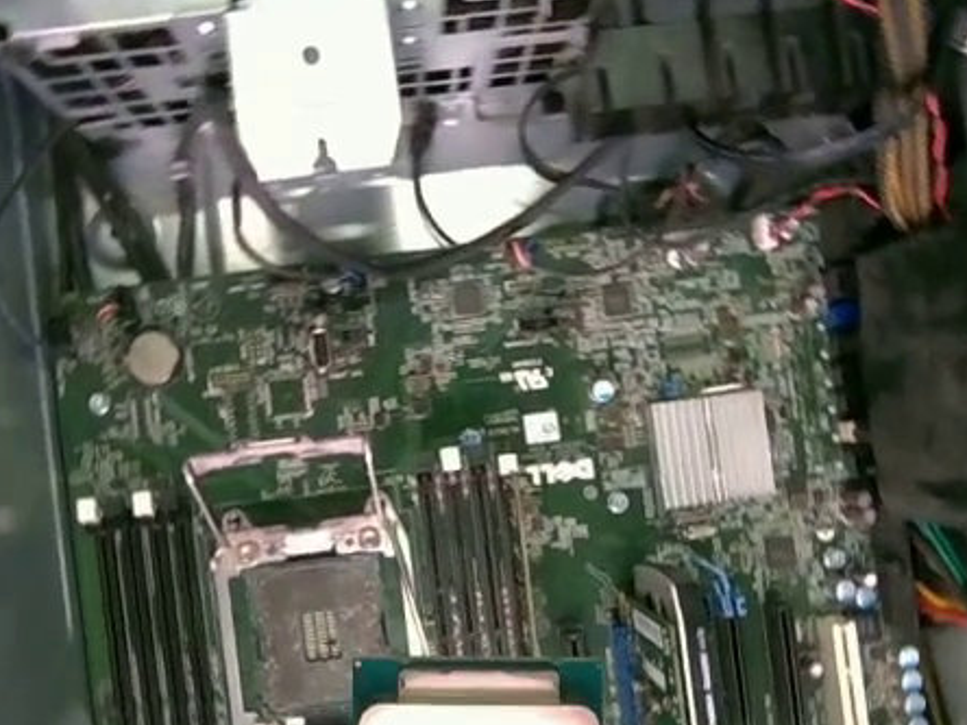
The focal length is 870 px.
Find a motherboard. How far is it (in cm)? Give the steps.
Pixel: (569, 449)
Edge pixels: (84, 625), (866, 526)
Apparent size = √((866 - 84)² + (625 - 526)²) = 788 px
Real size ≈ 30.7 cm
Depth = focal length × real size / apparent size = 870 × 30.7 / 788 = 33.9 cm
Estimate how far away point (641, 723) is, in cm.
31.8
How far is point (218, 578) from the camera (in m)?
0.331
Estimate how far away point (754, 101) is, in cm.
27.3
